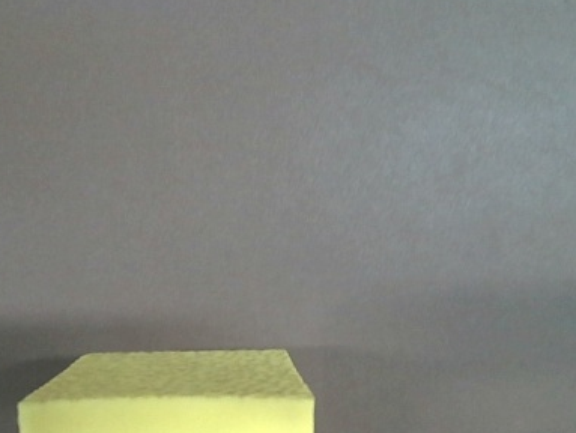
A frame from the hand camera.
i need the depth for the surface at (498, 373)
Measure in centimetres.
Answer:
Depth: 21.9 cm.
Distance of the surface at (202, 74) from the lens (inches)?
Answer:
Looks like 8.5 in.
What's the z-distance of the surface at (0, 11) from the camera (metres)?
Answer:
0.213 m, roughly.
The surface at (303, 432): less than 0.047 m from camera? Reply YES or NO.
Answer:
NO.
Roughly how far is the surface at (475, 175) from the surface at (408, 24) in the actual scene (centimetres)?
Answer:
Approximately 6.0 cm.
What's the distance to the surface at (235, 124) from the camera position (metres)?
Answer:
It's roughly 0.217 m from the lens.
